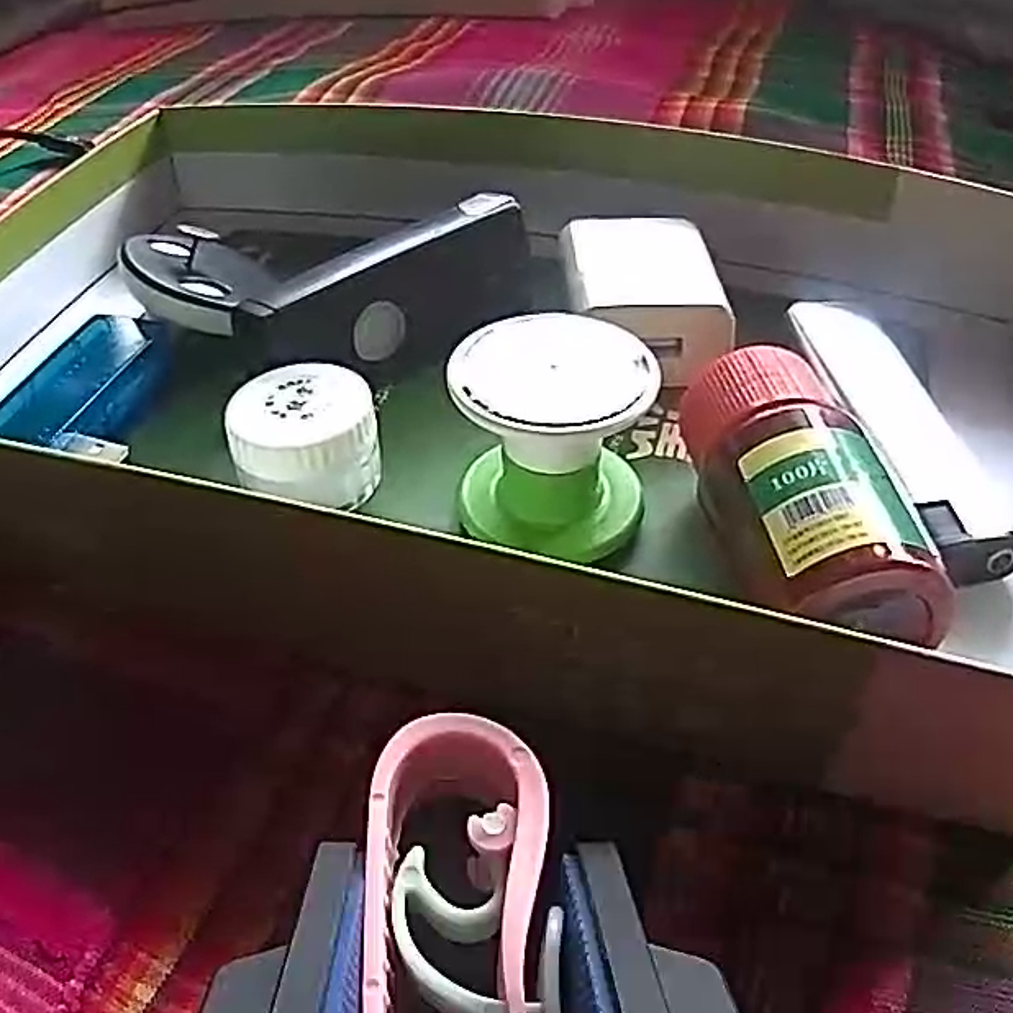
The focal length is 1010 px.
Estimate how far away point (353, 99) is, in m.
0.331
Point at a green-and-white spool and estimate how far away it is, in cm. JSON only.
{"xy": [553, 417], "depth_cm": 15.0}
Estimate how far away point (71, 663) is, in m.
0.169
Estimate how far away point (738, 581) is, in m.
0.153
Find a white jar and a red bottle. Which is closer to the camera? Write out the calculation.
White jar: pixel (300, 435), depth ≈ 17.1 cm
Red bottle: pixel (820, 505), depth ≈ 13.6 cm
Comparison: 13.6 < 17.1
Closer: red bottle
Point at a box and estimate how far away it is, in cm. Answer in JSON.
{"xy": [461, 590], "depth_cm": 13.7}
